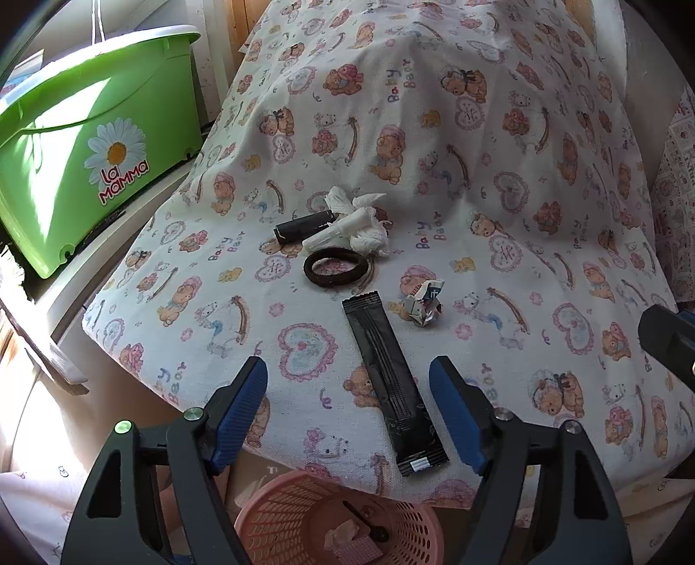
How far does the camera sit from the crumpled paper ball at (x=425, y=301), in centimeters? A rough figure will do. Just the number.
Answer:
14
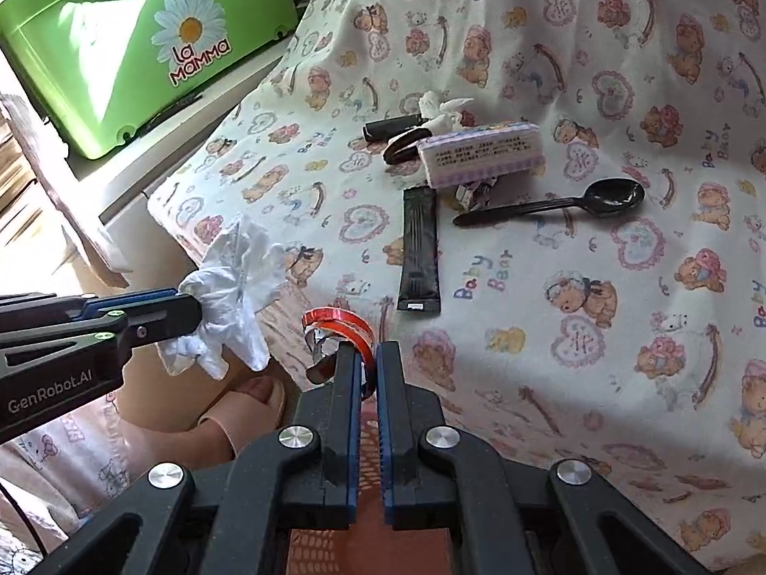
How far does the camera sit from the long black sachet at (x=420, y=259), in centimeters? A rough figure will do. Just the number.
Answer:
23
